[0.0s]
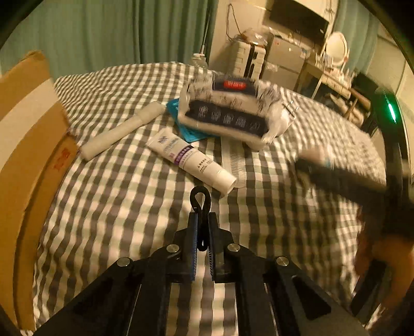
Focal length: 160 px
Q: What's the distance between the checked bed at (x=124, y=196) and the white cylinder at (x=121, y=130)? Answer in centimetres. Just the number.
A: 9.4
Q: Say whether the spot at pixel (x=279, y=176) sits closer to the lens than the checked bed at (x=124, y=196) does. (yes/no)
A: no
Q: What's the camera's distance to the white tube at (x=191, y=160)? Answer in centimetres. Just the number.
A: 16.1
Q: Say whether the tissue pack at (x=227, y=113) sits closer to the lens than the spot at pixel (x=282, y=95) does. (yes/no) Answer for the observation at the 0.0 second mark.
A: yes
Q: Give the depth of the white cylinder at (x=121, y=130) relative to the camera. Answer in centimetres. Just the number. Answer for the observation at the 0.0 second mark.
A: 18.4
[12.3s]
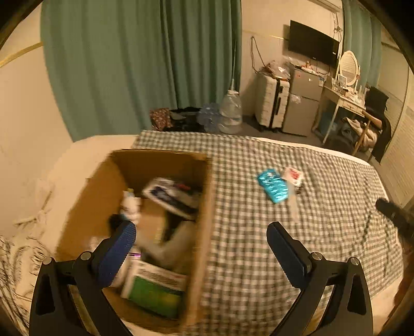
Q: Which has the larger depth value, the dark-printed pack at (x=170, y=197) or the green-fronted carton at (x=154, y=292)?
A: dark-printed pack
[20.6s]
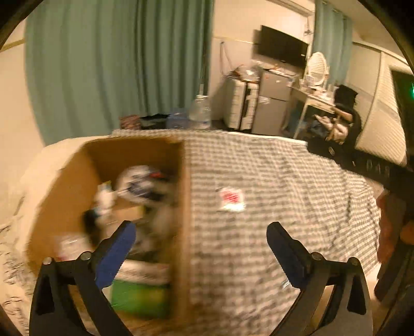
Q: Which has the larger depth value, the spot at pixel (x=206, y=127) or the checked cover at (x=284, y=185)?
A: spot at pixel (x=206, y=127)
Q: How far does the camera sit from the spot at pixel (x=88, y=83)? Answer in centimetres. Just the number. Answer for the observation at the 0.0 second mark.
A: 25.8
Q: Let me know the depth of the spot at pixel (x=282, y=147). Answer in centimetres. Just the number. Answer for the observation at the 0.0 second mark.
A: 20.4
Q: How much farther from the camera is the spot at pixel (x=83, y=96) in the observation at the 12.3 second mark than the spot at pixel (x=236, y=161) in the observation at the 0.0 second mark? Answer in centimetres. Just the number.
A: 45.4
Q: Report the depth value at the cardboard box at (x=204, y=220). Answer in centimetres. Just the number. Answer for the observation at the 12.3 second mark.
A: 20.8
